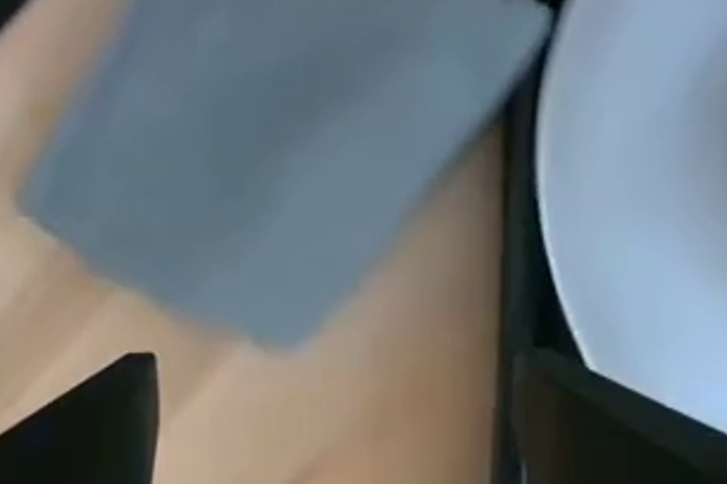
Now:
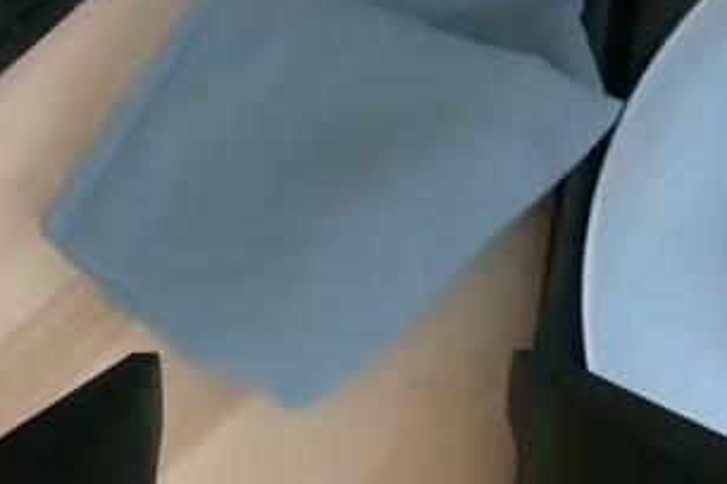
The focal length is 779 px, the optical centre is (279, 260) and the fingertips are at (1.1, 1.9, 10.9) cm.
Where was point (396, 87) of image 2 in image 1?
[338, 24]
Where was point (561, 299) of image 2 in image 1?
[523, 240]
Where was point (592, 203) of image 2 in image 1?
[538, 134]
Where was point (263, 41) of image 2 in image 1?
[210, 2]
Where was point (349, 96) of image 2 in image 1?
[294, 40]
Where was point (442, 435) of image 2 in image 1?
[422, 365]
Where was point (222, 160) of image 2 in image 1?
[181, 118]
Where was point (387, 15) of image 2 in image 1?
out of view
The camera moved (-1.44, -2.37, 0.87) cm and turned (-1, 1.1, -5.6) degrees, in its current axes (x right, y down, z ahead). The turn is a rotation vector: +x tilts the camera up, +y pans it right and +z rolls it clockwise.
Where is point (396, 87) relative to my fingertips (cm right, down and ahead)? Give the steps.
Match in image 1: (338, 24)
Lens distortion: small
Corrected for the turn = (338, 24) rotated by (1, -1.1, 5.6) degrees = (347, 16)
Disparity in y = 16 - 87 = -71 px
Pixels from centre = 16 - 260 = -244 px
Depth = (focal length * move down - pixels from centre * move ahead) / disparity = (779 * (-2.37) - (-244) * 0.87) / (-71) = (-1846.23 - (-212.28)) / (-71) = -1633.95 / (-71) = 23.0 cm
Right of the camera = (x - centre x) * depth / focal length = (396 - 279) * 23.0 / 779 = 3.5 cm
Down from the camera = (y - centre y) * depth / focal length = (87 - 260) * 23.0 / 779 = -5.1 cm
Offset = (right, down, depth) - fingertips = (3.5, -5.1, 23.0) - (1.1, 1.9, 10.9) = (2.4, -7.0, 12.1) cm
Between the fingers? no
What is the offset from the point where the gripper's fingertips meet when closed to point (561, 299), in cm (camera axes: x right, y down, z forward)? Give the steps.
Match in image 1: (523, 240)
Lens distortion: small
Corrected for the turn = (523, 240) rotated by (1, -1.1, 5.6) degrees = (508, 250)
Disparity in x = 508 - 561 = -53 px
Pixels from centre = 508 - 279 = 229 px
Depth = (focal length * move right - pixels from centre * move ahead) / disparity = (779 * (-1.44) - 229 * 0.87) / (-53) = (-1121.76 - 199.23) / (-53) = -1320.99 / (-53) = 24.9 cm
Right of the camera = (x - centre x) * depth / focal length = (561 - 279) * 24.9 / 779 = 9.0 cm
Down from the camera = (y - centre y) * depth / focal length = (299 - 260) * 24.9 / 779 = 1.2 cm
Offset = (right, down, depth) - fingertips = (9.0, 1.2, 24.9) - (1.1, 1.9, 10.9) = (7.9, -0.7, 14.0) cm
Between the fingers? no
